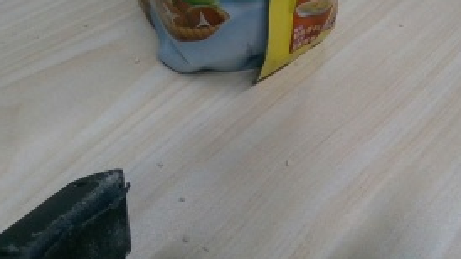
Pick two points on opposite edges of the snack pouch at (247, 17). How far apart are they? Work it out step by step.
Real size ≈ 7.6 cm
Edges: (148, 17), (333, 17)
Size in pixels = 333 − 148 = 185 px
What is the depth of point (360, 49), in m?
0.168
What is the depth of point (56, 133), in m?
0.130
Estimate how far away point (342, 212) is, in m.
0.127
